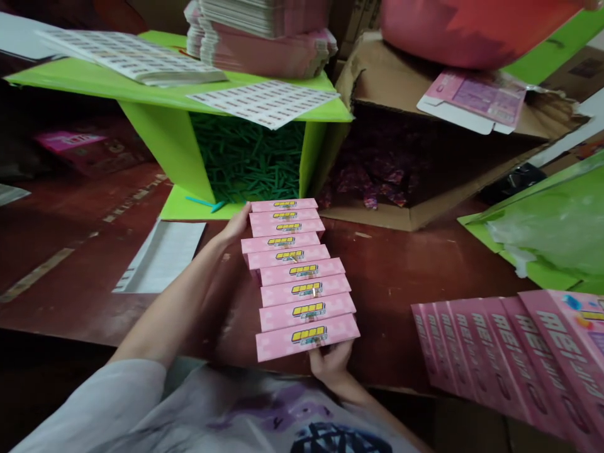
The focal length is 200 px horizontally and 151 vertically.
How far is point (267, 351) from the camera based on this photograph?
0.796ft

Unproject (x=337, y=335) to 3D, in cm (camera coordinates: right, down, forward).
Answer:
(4.6, 18.8, 26.0)

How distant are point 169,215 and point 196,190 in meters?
0.113

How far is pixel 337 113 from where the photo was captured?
313mm

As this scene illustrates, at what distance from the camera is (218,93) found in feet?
1.052

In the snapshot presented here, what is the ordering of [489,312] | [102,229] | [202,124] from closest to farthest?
[489,312]
[102,229]
[202,124]

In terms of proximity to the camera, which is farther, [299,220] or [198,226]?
[198,226]

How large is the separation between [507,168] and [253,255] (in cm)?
52.4

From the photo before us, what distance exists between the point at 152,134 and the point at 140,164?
12.73 inches

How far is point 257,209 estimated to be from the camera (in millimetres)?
392

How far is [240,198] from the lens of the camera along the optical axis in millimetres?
622

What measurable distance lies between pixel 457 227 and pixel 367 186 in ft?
1.222

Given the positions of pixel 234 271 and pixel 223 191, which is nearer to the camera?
pixel 234 271

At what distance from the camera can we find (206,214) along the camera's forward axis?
57.3 cm

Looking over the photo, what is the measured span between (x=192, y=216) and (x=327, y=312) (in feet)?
1.584

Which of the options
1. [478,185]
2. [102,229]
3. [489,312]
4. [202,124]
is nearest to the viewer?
[489,312]

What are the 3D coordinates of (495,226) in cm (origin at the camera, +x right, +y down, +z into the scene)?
(67.7, 0.1, 65.9)

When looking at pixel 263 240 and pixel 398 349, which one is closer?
pixel 263 240

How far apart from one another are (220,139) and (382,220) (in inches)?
23.87

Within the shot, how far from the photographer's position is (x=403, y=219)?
0.645 metres

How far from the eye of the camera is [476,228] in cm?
68.1

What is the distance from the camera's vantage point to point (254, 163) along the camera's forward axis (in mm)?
669

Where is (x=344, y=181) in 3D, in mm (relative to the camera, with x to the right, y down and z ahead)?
(145, -201, 664)
